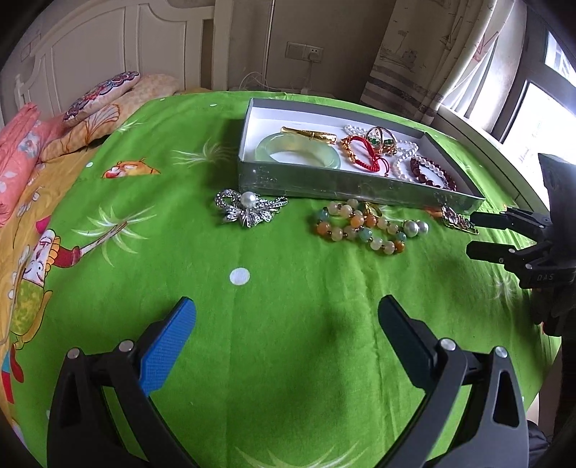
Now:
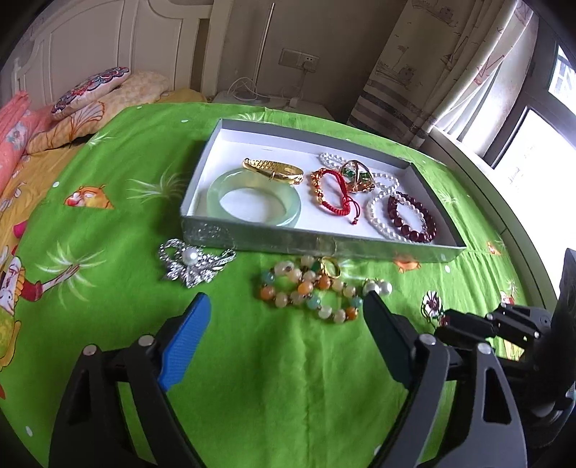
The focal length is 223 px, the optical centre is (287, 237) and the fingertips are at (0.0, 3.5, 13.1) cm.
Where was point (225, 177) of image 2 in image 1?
[269, 139]
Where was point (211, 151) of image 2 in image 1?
[249, 122]
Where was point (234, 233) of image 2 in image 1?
[289, 177]
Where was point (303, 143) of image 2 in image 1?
[328, 117]
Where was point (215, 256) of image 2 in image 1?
[270, 201]
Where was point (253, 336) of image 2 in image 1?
[316, 266]
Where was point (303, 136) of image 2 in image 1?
[327, 111]
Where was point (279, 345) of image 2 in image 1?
[341, 273]
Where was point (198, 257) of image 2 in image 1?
[255, 200]
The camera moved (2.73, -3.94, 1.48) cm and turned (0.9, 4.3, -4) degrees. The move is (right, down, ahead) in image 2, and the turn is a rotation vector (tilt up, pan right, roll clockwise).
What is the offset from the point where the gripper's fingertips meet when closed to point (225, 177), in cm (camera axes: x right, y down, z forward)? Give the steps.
Same point in image 1: (269, 139)
Lens distortion: too large to triangulate
Estimated depth ≈ 17.8 cm
Right of the camera ≈ -5.2 cm
Down from the camera ≈ -5.1 cm
From the fingertips = (right, down, depth) - fingertips = (-5.2, -5.1, 17.8) - (0.0, 3.5, 13.1) = (-5.2, -8.6, 4.7) cm
Would closing now pinch that exact spot? no
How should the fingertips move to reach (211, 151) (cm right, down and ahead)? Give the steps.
Same point in image 1: (249, 122)
Lens distortion: too large to triangulate
Estimated depth ≈ 21.0 cm
Right of the camera ≈ -7.9 cm
Down from the camera ≈ -9.0 cm
From the fingertips = (right, down, depth) - fingertips = (-7.9, -9.0, 21.0) - (0.0, 3.5, 13.1) = (-7.9, -12.5, 7.9) cm
Would closing now pinch that exact spot? no
